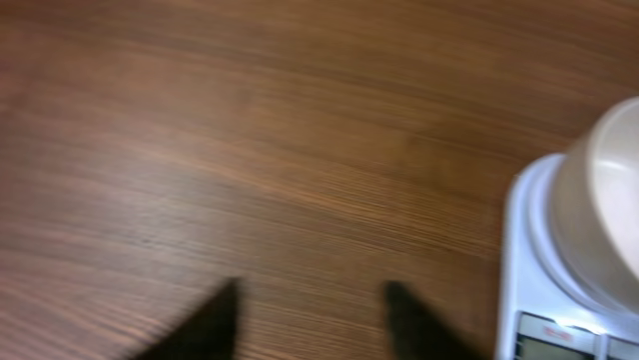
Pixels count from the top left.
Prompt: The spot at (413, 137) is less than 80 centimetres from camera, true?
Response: Yes.

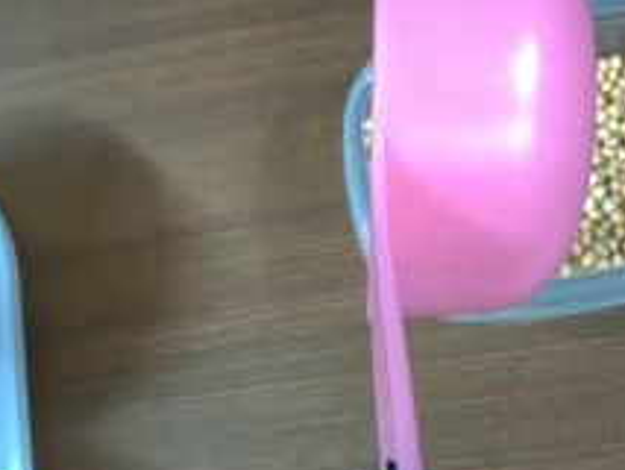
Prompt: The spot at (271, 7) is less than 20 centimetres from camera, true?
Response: No.

